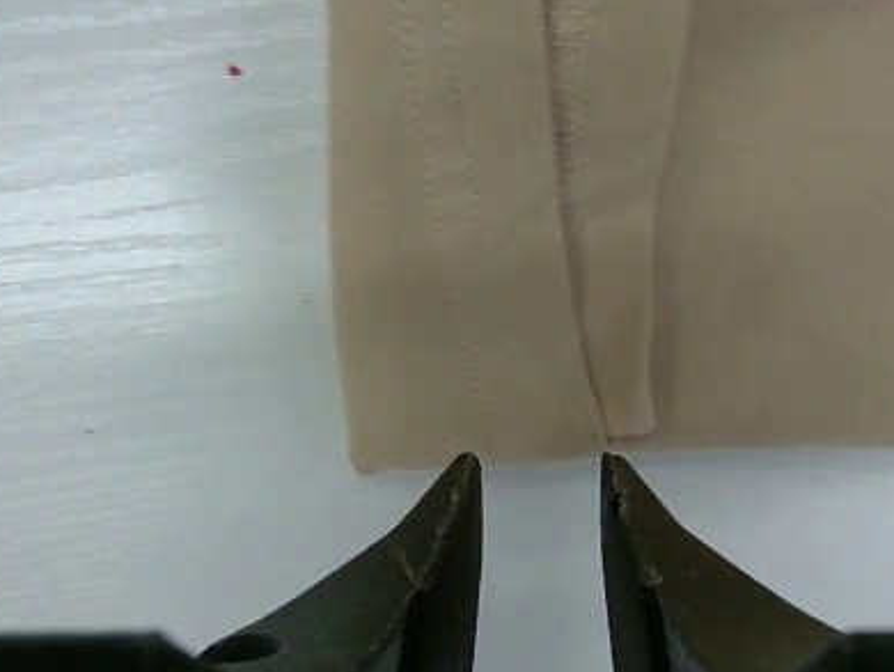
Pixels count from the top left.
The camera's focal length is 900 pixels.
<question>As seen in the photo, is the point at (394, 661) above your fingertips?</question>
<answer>no</answer>
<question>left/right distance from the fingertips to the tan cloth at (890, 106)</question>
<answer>right 7 centimetres</answer>
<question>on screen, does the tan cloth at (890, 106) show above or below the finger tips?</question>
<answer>above</answer>
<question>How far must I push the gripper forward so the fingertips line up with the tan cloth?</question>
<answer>roughly 8 centimetres</answer>
